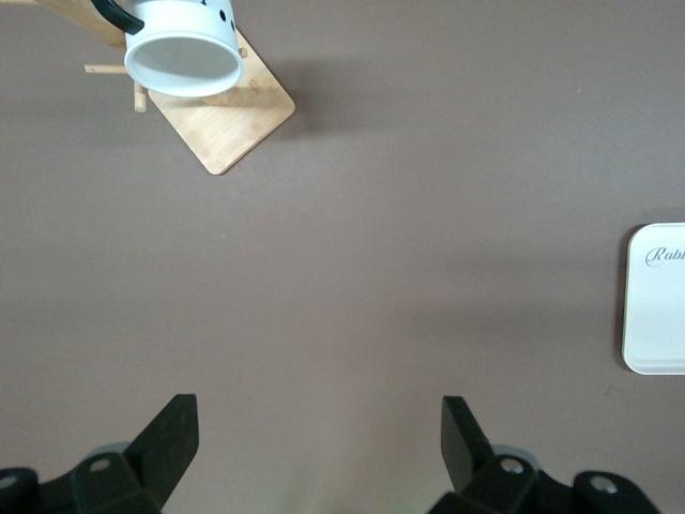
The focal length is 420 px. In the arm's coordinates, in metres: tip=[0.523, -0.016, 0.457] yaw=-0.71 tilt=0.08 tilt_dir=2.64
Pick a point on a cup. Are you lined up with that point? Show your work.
Cup: pixel (182, 42)
Going straight down, the gripper lands at: (363, 271)
Offset right in the image: about -0.128 m
Offset up in the image: about 0.220 m
Image right, in the arm's axes = (cos(yaw), sin(yaw)) = (cos(-0.71), sin(-0.71)) = (0.758, -0.652)
Image up, in the arm's axes = (-sin(yaw), cos(yaw)) = (0.652, 0.758)
Move = offset right * image right + offset up * image up = -0.128 * (0.758, -0.652) + 0.220 * (0.652, 0.758) = (0.046, 0.250) m
Goal = tip + move = (0.523, -0.016) + (0.046, 0.250) = (0.569, 0.234) m
Length of the move = sqrt(0.046^2 + 0.250^2) = 0.254 m
Lined up (within 0.02 m)? 0.254 >= 0.02, so no
